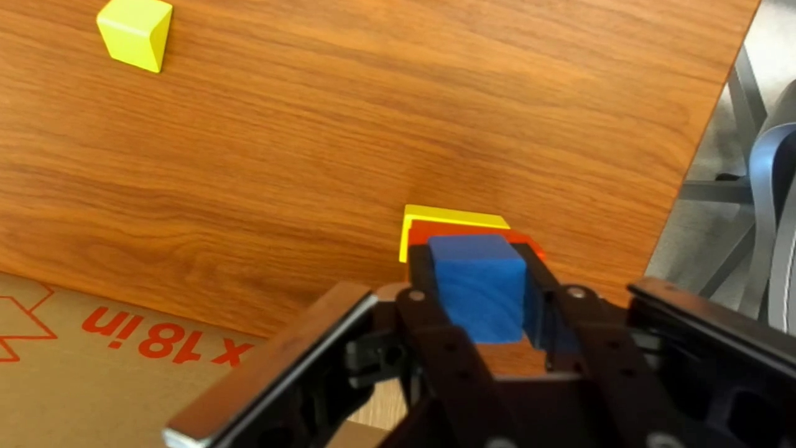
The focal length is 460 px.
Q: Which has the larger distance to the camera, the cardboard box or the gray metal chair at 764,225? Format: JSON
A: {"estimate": "gray metal chair"}
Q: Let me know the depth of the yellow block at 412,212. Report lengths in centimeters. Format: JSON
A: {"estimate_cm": 27.9}
